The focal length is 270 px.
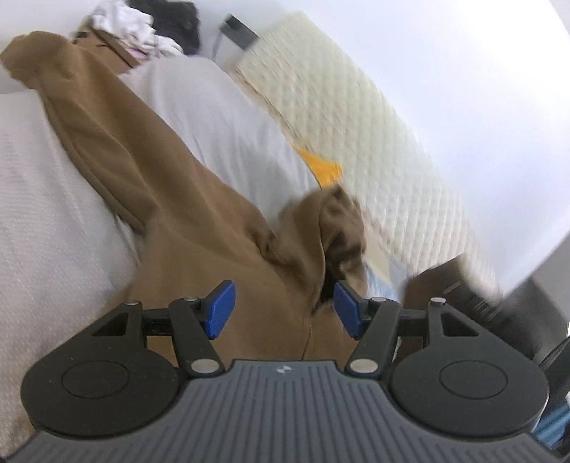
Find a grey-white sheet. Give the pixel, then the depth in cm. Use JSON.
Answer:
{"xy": [221, 117], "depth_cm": 63.3}

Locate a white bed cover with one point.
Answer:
[41, 199]

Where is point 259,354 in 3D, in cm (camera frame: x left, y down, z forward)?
(3.7, 17.6, 36.0)

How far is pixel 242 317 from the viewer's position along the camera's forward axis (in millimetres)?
379

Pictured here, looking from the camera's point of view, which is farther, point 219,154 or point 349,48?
point 349,48

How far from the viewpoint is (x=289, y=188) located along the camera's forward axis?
0.692 meters

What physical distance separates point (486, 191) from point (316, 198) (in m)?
1.041

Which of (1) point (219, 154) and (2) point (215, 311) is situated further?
(1) point (219, 154)

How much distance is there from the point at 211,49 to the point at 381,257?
1143 mm

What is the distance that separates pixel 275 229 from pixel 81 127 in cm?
45.8

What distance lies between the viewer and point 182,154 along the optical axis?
1.368 ft

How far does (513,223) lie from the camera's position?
1098 millimetres

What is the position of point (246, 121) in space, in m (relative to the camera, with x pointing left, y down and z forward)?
(0.106, -0.296, 0.687)

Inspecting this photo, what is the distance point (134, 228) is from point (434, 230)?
114.0 cm

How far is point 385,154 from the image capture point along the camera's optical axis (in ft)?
3.176

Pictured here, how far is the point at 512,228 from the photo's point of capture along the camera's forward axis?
110.8cm

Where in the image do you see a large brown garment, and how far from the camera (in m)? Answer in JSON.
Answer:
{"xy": [141, 149], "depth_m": 0.366}

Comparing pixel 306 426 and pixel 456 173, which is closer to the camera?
pixel 306 426

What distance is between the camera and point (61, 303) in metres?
0.183

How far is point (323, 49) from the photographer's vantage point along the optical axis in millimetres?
856

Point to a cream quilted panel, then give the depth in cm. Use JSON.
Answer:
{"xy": [357, 105], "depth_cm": 91.5}
